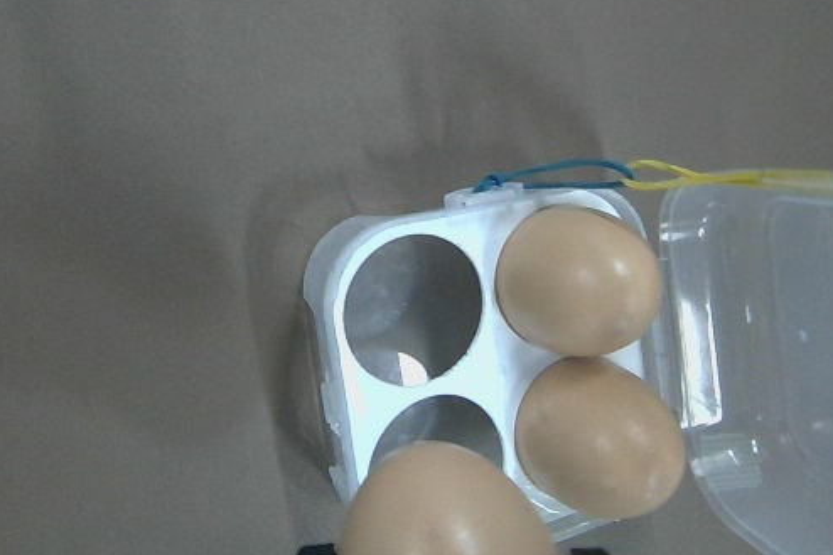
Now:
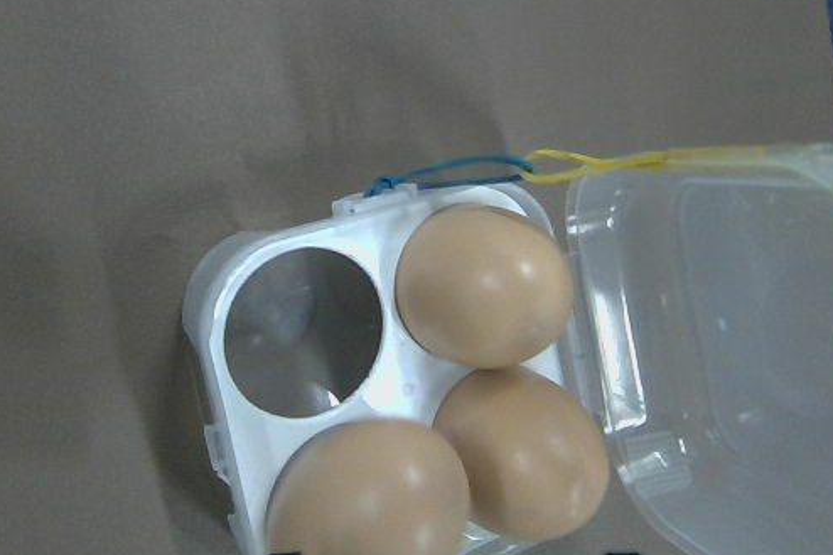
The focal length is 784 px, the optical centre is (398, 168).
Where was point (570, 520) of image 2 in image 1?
[646, 502]
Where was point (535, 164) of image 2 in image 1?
[637, 172]
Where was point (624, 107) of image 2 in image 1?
[719, 119]
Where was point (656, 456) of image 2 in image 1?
[729, 454]
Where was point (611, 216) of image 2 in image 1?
[702, 227]
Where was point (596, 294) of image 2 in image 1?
[682, 298]
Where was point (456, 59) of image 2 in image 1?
[558, 69]
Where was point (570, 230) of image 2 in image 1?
[663, 236]
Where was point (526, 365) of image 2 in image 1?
[611, 357]
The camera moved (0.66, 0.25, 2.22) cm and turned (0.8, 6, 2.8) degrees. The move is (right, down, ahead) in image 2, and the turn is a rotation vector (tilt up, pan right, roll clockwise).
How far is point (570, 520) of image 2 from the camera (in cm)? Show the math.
Match in image 1: (646, 502)
Lens distortion: small
With the camera's turn undone = (646, 502) rotated by (-0.8, -6, -2.8) degrees = (575, 495)
Shift in y = 495 - 520 = -25 px
Pixels from centre = 495 - 168 = 327 px
Depth = (focal length * move down - pixels from centre * move ahead) / shift = (784 * 0.25 - 327 * 2.22) / (-25) = (196 - 725.94) / (-25) = -529.94 / (-25) = 21.2 cm
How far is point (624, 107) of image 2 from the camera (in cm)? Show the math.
Match in image 1: (719, 119)
Lens distortion: small
With the camera's turn undone = (719, 119) rotated by (-0.8, -6, -2.8) degrees = (624, 118)
Shift in y = 118 - 107 = 11 px
Pixels from centre = 118 - 168 = -50 px
Depth = (focal length * move down - pixels from centre * move ahead) / shift = (784 * 0.25 - (-50) * 2.22) / 11 = (196 - (-111)) / 11 = 307 / 11 = 27.9 cm
